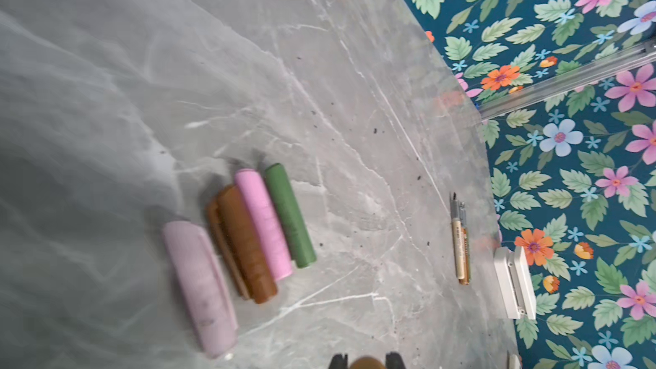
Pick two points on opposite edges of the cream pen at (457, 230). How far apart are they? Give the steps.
Physical span: about 12.5 cm
Edge pixels: (454, 193), (461, 280)
Span in pixels = sqrt((461 - 454)^2 + (280 - 193)^2) = 87 px
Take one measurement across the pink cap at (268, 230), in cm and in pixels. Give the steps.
Physical span: about 5.8 cm
Edge pixels: (245, 169), (286, 276)
Span in pixels = sqrt((286 - 245)^2 + (276 - 169)^2) = 115 px
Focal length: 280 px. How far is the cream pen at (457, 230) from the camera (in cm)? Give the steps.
Depth = focal length * physical span / span in pixels = 280 * 12.5 / 87 = 40.2 cm
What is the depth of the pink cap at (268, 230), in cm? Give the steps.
Depth = focal length * physical span / span in pixels = 280 * 5.8 / 115 = 14.1 cm
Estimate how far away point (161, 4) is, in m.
0.138
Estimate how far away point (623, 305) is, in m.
0.614
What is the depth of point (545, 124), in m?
0.733
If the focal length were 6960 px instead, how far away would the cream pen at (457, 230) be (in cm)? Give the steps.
Depth = focal length * physical span / span in pixels = 6960 * 12.5 / 87 = 1000.0 cm
